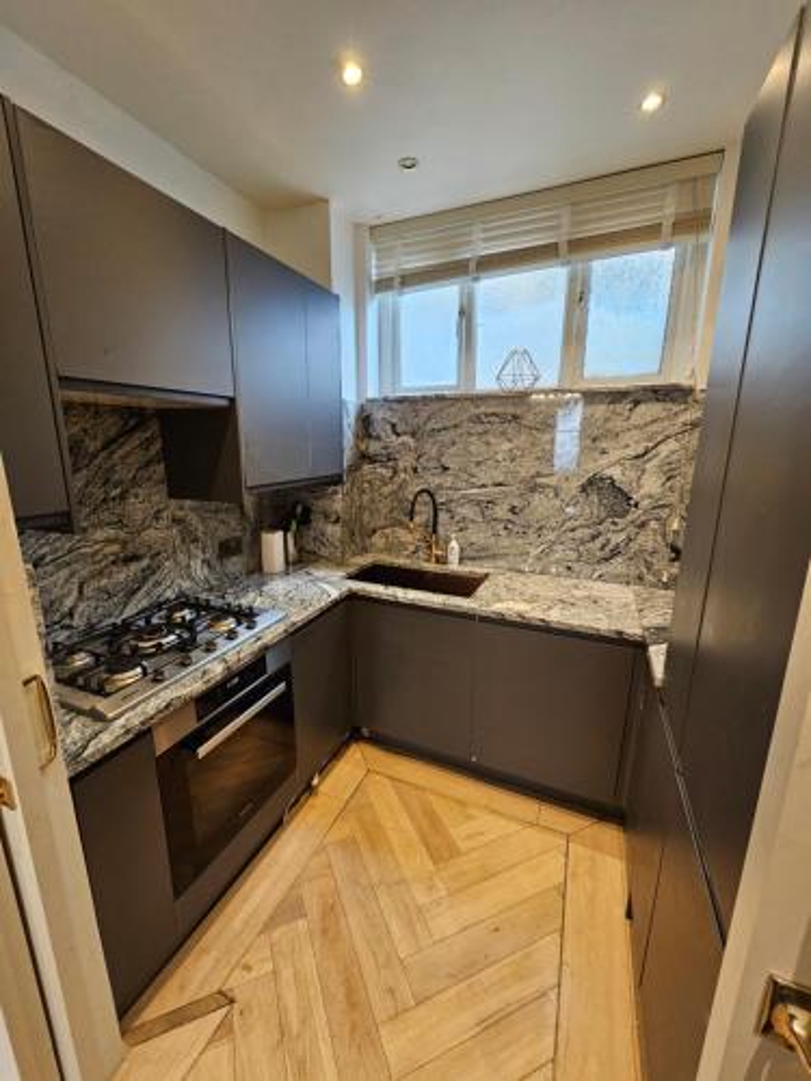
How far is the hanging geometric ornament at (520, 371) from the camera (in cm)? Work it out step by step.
Edge pixels: (496, 374), (540, 374)
True size ≈ 23.0 cm
Apparent size = 540 - 496 = 44 px
Focal length ≈ 440 px
Distance from the camera = focal length × true size / apparent size = 440 × 23.0 / 44 = 230.0 cm
